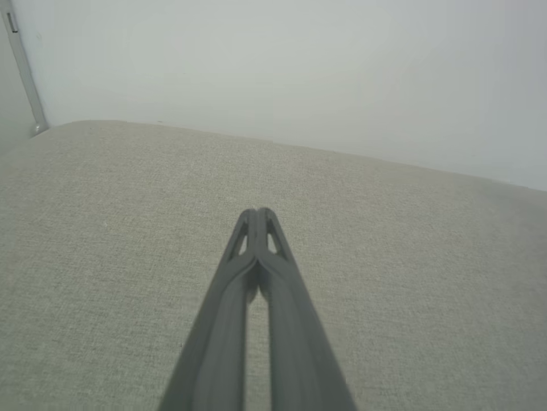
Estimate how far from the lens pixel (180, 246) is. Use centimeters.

25.1 centimeters.

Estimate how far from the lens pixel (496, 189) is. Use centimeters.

45.0 centimeters.

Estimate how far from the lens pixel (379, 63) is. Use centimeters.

54.3 centimeters.

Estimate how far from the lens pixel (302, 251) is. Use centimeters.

26.9 centimeters.

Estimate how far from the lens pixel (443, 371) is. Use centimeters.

20.7 centimeters.

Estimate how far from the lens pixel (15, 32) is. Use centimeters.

51.4 centimeters.

